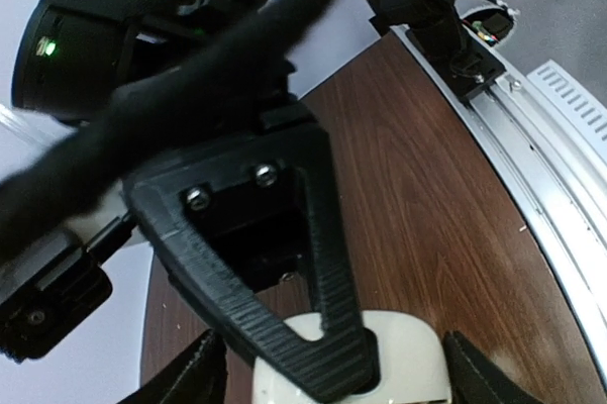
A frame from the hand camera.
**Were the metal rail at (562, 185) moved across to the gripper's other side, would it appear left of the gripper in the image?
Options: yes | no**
yes

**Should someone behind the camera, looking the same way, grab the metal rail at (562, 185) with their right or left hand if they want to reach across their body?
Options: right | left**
left

